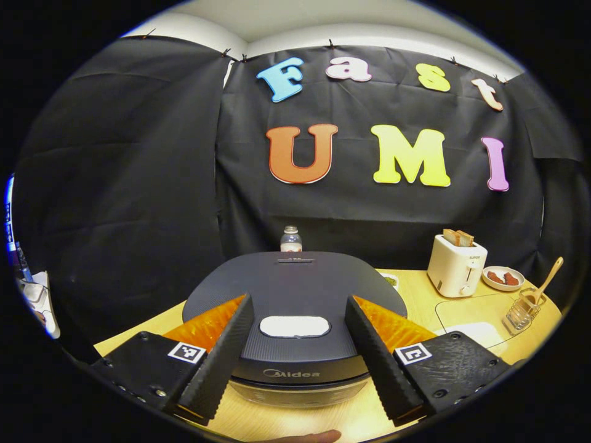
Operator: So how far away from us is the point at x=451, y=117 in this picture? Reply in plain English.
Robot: It's 59.2 centimetres away.
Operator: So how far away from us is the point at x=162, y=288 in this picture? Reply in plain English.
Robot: It's 69.5 centimetres away.
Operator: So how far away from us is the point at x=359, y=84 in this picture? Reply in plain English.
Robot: It's 69.8 centimetres away.
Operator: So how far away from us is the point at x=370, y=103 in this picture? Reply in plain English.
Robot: It's 70.7 centimetres away.
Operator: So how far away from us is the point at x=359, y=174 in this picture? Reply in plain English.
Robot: It's 75.9 centimetres away.
